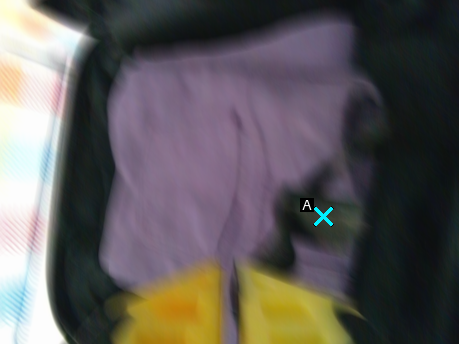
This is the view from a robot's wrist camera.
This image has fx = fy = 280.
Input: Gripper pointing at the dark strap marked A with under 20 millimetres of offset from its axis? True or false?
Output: False.
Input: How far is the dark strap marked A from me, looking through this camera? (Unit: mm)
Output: 101 millimetres.
